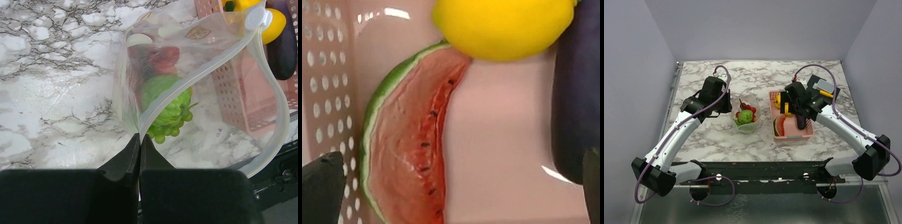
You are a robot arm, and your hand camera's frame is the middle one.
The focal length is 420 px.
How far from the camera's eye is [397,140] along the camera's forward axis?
11.16 inches

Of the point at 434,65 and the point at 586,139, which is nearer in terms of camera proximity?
the point at 586,139

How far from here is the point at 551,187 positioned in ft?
1.014

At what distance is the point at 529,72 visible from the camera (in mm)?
298

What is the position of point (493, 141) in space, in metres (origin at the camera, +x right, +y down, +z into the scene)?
(0.032, 0.022, 0.307)

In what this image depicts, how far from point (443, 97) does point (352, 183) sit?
8.6 cm

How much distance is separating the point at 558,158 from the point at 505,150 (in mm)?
43

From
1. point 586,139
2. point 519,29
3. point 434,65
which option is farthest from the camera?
point 434,65

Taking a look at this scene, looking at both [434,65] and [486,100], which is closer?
[434,65]

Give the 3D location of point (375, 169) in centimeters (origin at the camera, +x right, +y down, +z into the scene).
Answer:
(-4.9, 3.8, 27.7)

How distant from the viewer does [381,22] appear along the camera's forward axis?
0.987ft

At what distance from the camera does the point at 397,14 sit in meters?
0.299

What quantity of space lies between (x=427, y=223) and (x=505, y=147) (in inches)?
3.12

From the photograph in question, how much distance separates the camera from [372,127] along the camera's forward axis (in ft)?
0.887

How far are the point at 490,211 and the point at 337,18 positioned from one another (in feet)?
0.581

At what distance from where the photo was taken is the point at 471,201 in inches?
12.41

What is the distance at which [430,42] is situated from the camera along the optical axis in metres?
0.300

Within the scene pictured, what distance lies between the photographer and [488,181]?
312 mm

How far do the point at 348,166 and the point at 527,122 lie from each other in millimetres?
131

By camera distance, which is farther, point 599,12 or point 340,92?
point 340,92

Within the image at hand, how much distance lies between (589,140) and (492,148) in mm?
75

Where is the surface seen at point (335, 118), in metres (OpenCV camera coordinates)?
(-0.074, 0.004, 0.271)

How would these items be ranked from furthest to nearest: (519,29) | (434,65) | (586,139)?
1. (434,65)
2. (586,139)
3. (519,29)
